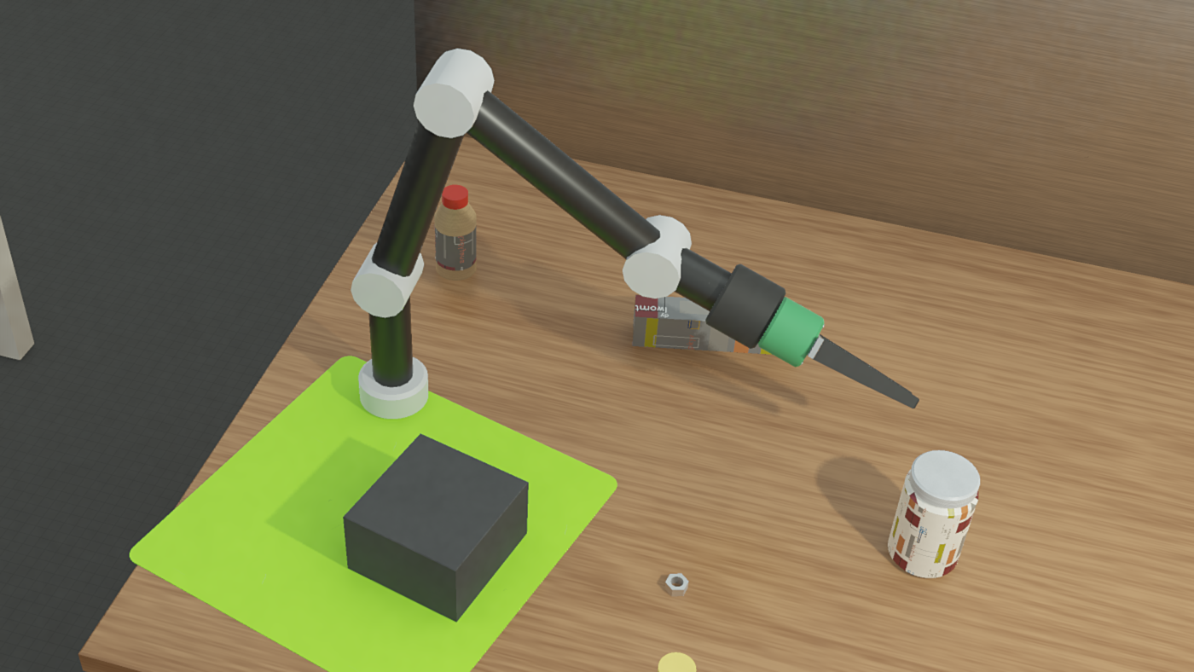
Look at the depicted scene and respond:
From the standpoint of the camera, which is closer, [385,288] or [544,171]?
[544,171]

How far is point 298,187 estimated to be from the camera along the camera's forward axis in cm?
311.6

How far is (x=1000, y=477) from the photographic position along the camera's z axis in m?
1.57

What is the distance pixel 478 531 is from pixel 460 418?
0.773 feet

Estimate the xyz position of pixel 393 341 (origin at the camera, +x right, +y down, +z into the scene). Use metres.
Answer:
(-0.207, 0.006, 1.528)

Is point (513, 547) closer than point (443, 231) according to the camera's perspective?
Yes

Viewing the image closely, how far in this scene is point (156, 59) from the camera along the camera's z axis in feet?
11.33

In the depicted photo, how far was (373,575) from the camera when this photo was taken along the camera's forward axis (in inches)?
55.69

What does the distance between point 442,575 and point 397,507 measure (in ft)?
0.27

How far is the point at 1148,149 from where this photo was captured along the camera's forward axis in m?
1.73

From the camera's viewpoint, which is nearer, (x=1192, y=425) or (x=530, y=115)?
(x=1192, y=425)

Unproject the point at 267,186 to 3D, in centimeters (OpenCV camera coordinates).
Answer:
(-68.2, -31.0, 311.3)

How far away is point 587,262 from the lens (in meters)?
1.80

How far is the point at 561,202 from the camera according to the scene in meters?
1.39

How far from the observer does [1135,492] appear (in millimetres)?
1561

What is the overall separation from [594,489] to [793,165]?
563 mm

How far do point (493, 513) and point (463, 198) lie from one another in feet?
1.46
